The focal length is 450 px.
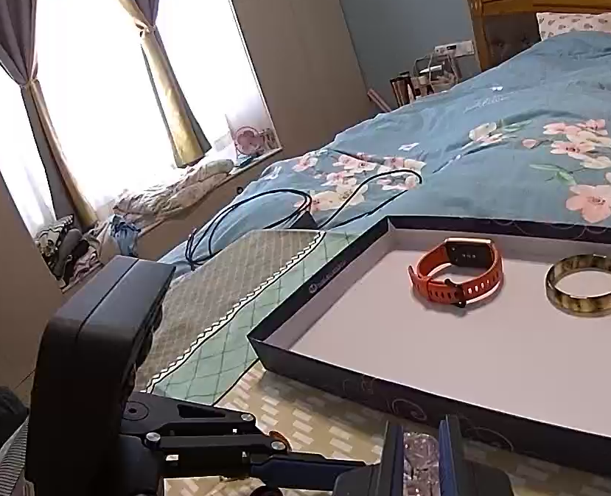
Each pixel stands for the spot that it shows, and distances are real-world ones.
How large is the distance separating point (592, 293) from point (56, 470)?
1.035 feet

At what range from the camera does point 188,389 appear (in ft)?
1.15

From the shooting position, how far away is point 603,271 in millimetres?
277

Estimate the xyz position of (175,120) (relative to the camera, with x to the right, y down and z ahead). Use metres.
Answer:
(-0.798, -0.763, 2.557)

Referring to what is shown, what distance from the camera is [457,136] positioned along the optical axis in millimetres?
1022

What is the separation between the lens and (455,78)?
2.42 metres

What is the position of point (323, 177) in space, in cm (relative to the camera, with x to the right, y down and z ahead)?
(4.0, -17.5, 113.3)

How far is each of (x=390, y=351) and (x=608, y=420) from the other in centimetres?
15.2

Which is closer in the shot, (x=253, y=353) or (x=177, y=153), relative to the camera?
(x=253, y=353)

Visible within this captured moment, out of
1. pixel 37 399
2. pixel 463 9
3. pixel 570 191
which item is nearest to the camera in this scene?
pixel 37 399

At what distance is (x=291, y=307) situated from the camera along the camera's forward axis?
0.35 m

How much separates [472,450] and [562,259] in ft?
0.56

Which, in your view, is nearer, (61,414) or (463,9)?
(61,414)

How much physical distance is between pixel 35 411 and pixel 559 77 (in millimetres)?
1558

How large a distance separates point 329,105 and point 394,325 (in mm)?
2704

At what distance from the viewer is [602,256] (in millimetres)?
280

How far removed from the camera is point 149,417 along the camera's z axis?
20.8 centimetres

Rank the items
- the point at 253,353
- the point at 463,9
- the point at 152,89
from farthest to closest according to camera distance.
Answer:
the point at 152,89
the point at 463,9
the point at 253,353

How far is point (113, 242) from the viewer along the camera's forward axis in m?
2.08

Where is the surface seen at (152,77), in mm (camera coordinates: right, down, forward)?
(-954, -1023, 2479)

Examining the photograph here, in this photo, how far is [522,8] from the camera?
188.8cm

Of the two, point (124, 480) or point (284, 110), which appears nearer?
point (124, 480)

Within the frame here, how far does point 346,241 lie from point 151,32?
8.142 feet
